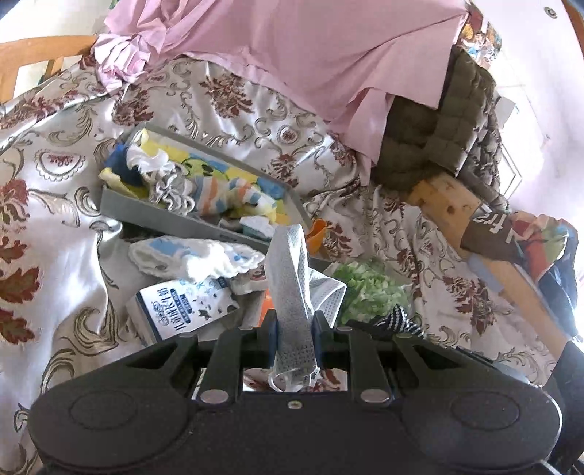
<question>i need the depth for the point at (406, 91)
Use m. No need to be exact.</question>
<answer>0.74</answer>
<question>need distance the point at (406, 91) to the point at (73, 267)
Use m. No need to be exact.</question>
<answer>0.97</answer>
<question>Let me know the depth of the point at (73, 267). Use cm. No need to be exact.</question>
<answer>17</answer>
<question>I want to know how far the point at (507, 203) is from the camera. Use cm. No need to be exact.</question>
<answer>82</answer>
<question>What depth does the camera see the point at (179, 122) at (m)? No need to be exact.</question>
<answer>0.48</answer>
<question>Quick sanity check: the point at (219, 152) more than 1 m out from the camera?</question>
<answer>No</answer>
